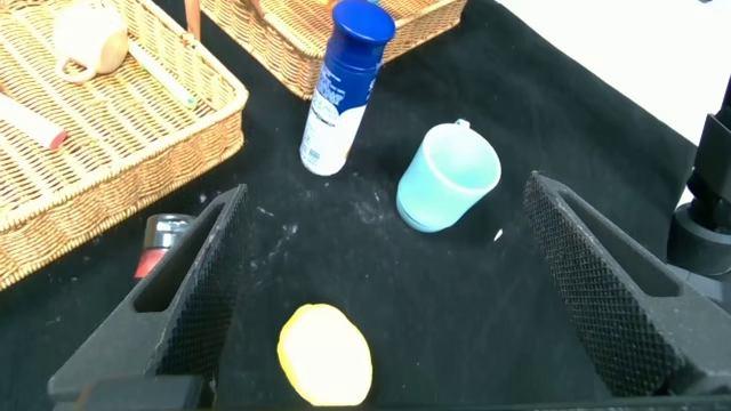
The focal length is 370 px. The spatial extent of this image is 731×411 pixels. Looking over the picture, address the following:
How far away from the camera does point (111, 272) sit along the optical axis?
0.294m

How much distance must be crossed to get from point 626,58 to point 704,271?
401 millimetres

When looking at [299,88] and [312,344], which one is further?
[299,88]

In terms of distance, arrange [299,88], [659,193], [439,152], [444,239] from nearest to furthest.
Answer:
[439,152]
[444,239]
[299,88]
[659,193]

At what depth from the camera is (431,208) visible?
14.29 inches

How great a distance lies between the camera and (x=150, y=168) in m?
0.303

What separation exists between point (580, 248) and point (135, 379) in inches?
4.21

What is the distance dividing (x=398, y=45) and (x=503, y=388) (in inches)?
17.70

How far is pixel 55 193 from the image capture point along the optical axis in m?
0.251

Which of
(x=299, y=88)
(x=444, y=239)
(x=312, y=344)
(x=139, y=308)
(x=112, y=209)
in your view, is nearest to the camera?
(x=139, y=308)

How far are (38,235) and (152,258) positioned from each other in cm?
8.0

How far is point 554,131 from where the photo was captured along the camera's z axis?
56.3 cm

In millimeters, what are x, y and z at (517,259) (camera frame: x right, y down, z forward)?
(180, 63, 414)

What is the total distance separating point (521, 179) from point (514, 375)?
0.252 metres

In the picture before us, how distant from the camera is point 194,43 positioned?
356 mm

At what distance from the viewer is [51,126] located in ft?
1.035

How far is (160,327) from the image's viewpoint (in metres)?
0.077

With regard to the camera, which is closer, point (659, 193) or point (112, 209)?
point (112, 209)

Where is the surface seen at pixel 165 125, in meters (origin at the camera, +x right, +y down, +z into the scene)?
(-0.197, -0.081, 0.375)

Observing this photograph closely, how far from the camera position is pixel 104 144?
0.343 meters

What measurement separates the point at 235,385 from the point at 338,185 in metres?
0.213

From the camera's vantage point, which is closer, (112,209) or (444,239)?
(112,209)

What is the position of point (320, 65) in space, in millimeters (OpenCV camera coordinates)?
(-43, -157, 417)
